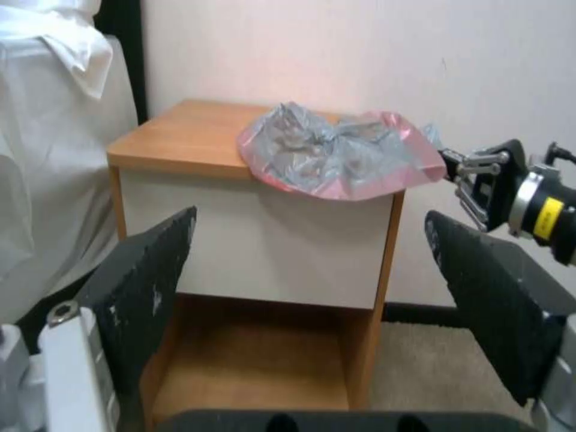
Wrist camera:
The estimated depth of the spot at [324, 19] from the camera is 0.603 meters.
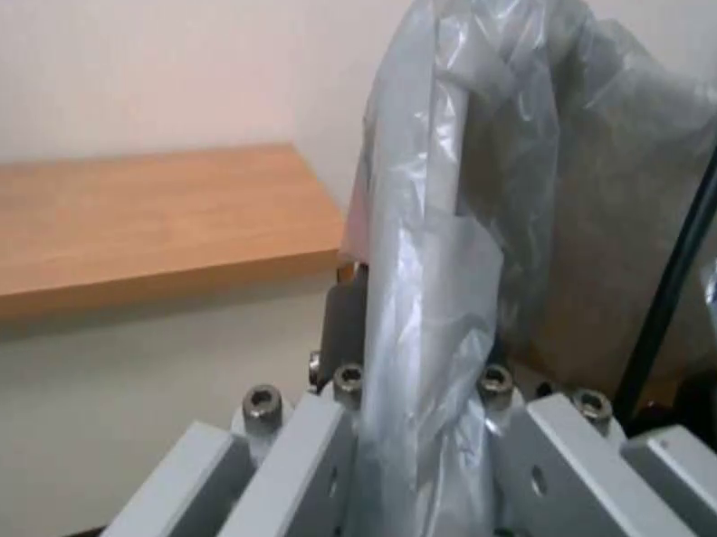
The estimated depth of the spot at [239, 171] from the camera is 0.482 meters.
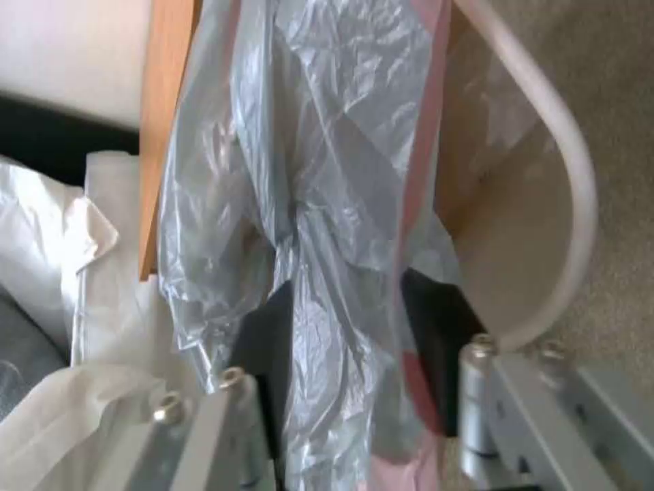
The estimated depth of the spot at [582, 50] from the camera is 0.420 meters.
